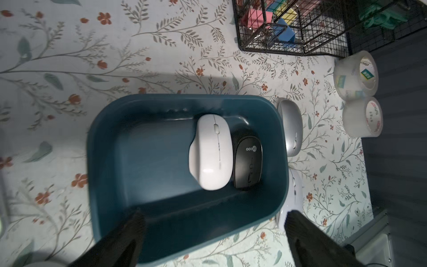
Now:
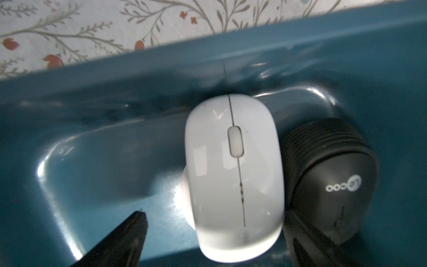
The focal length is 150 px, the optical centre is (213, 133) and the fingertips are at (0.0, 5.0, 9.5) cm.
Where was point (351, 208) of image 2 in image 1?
[255, 159]
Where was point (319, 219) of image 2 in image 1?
[244, 160]
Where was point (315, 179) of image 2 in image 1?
[242, 145]
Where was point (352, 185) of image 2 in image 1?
[254, 149]
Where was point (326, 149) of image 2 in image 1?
[245, 136]
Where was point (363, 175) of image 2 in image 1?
[257, 146]
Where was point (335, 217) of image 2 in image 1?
[250, 162]
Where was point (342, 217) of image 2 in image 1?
[252, 162]
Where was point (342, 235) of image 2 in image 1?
[254, 173]
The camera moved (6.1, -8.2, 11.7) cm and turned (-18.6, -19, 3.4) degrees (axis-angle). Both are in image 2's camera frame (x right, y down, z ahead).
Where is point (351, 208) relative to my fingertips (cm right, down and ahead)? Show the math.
Same point in image 1: (255, 159)
Lens distortion: small
Without the rotation = (255, 159) rotated by (18.6, 19, -3.4) degrees = (317, 105)
Disparity in y = 105 - 208 = -103 px
Pixels from centre = 105 - 133 = -28 px
Depth = (focal length * move down - pixels from centre * move ahead) / disparity = (150 * (-8.2) - (-28) * 11.7) / (-103) = (-1230 - (-327.6)) / (-103) = -902.4 / (-103) = 8.8 cm
Right of the camera ≈ 8.1 cm
Down from the camera ≈ 4.1 cm
Offset = (right, down, depth) - fingertips = (8.1, 4.1, 8.8) - (0.0, 5.0, 9.5) = (8.1, -0.9, -0.7) cm
If I closed now, would that point be between the fingertips? no
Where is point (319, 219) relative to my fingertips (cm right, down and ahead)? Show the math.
Same point in image 1: (244, 160)
Lens distortion: small
Without the rotation = (244, 160) rotated by (18.6, 19, -3.4) degrees = (302, 107)
Disparity in y = 107 - 219 = -112 px
Pixels from centre = 107 - 133 = -26 px
Depth = (focal length * move down - pixels from centre * move ahead) / disparity = (150 * (-8.2) - (-26) * 11.7) / (-112) = (-1230 - (-304.2)) / (-112) = -925.8 / (-112) = 8.3 cm
Right of the camera ≈ 5.9 cm
Down from the camera ≈ 4.5 cm
Offset = (right, down, depth) - fingertips = (5.9, 4.5, 8.3) - (0.0, 5.0, 9.5) = (5.9, -0.5, -1.2) cm
If I closed now, would that point be between the fingertips? no
